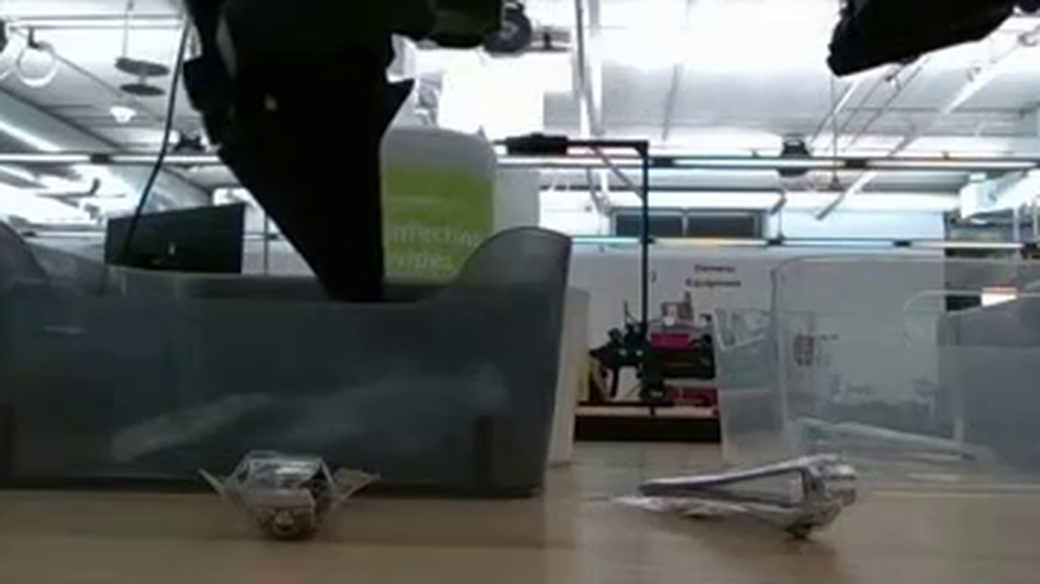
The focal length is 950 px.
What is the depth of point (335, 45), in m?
0.246
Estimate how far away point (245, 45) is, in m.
0.237
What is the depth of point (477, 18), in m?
0.346
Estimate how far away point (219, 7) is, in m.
0.236
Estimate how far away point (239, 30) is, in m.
0.237
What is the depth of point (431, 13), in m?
0.256
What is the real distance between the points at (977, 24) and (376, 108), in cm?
29.1
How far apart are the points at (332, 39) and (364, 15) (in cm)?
1.1
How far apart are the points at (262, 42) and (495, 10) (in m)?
0.114
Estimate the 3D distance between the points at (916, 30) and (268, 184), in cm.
27.3
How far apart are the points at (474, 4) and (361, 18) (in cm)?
9.0
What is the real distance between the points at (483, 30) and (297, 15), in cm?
12.5
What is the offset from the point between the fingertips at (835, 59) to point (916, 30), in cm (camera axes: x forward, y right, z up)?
-3.2, 2.6, 0.4
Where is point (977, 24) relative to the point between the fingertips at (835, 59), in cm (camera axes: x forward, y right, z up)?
0.6, 6.8, 1.8
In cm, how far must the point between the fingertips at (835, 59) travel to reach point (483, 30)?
17.1
